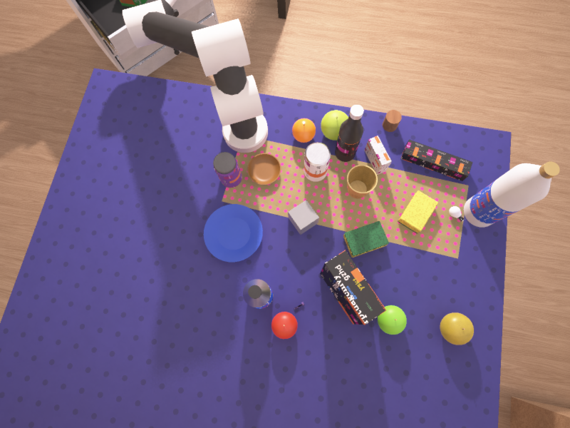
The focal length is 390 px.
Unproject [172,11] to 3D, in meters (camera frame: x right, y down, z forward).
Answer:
(-0.322, -0.576, 1.106)

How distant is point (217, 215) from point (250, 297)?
0.906 feet

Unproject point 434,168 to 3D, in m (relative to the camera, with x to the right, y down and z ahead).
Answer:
(0.418, -0.126, 1.082)

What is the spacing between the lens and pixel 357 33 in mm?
1982

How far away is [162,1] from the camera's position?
3.544ft

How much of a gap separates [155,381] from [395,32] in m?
1.896

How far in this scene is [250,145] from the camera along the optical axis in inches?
43.19

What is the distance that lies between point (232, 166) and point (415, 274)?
554 mm

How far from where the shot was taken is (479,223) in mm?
1028

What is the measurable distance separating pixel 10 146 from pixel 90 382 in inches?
56.62

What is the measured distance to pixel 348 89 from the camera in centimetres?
189.8

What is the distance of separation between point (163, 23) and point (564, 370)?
1875 mm

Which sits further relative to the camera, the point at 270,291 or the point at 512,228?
the point at 512,228

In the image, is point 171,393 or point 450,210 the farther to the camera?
point 450,210

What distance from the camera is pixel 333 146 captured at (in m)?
1.126

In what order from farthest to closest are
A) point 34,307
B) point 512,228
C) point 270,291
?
point 512,228, point 34,307, point 270,291

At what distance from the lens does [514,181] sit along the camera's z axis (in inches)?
32.49

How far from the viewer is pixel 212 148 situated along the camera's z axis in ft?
3.729

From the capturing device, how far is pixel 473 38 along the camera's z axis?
6.406 feet

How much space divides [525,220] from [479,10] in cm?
111.4

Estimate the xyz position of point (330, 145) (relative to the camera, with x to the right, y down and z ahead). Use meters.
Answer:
(0.132, -0.200, 1.128)

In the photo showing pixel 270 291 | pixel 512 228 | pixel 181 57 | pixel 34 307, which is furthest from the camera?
pixel 181 57
